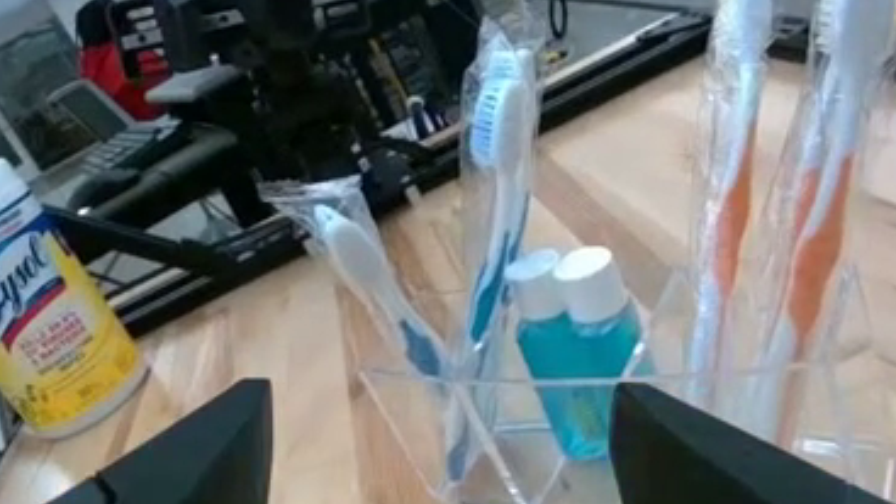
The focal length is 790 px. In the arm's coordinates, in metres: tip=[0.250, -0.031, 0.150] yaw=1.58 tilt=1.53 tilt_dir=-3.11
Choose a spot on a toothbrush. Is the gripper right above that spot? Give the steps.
Toothbrush: pixel (743, 18)
Going straight down, the gripper lands: below the image
Gap right in the image ~ 0.114 m
Gap up in the image ~ 0.168 m
Image right, in the arm's axes = (cos(yaw), sin(yaw)) = (cos(1.58), sin(1.58)) = (-0.009, 1.000)
Image up, in the arm's axes = (-sin(yaw), cos(yaw)) = (-1.000, -0.009)
Move = gap right * image right + gap up * image up = 0.114 * (-0.009, 1.000) + 0.168 * (-1.000, -0.009) = (-0.169, 0.112) m
New position = tip + move = (0.250, -0.031) + (-0.169, 0.112) = (0.081, 0.081) m
Length of the move = sqrt((-0.169)**2 + 0.112**2) = 0.203 m
Lined up (within 0.02 m)? 0.203 >= 0.02, so no
